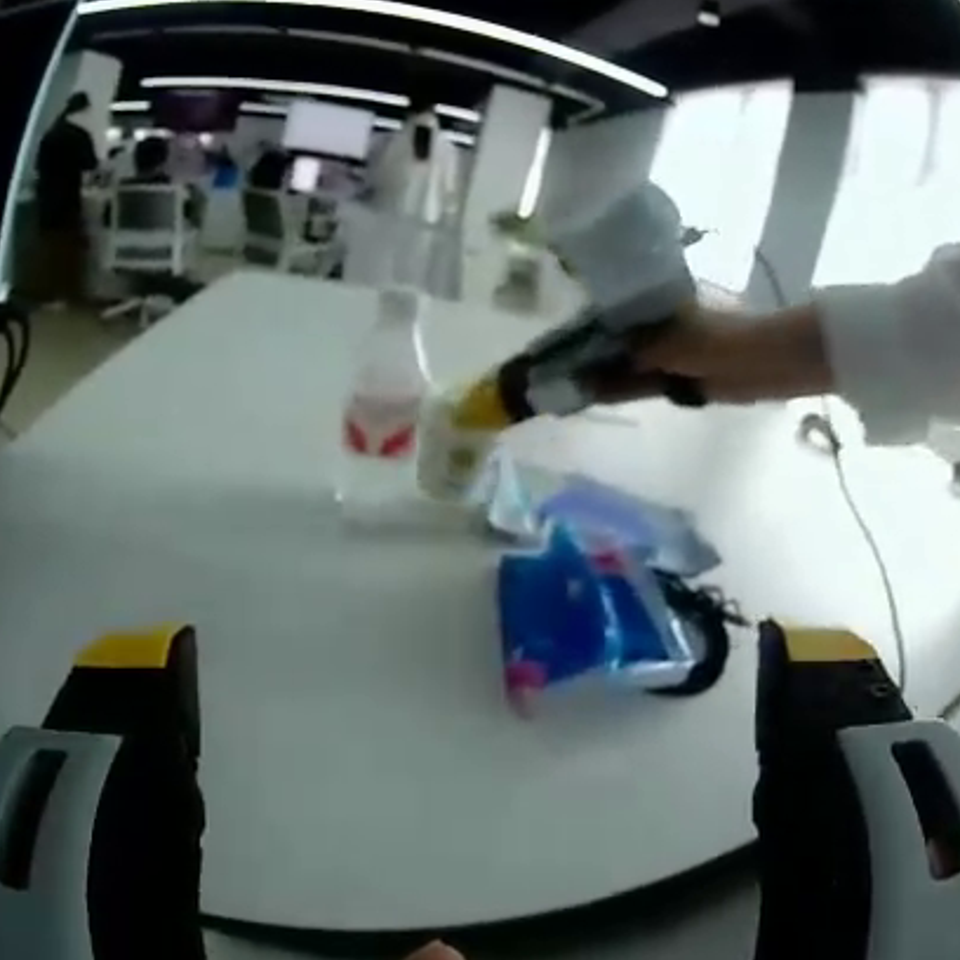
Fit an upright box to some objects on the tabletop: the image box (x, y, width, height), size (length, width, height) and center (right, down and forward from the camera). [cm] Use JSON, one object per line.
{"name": "blue plastic pouch", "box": [499, 525, 193, 183], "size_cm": [11.9, 10.2, 4.6], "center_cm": [6.8, 9.2, 31.0]}

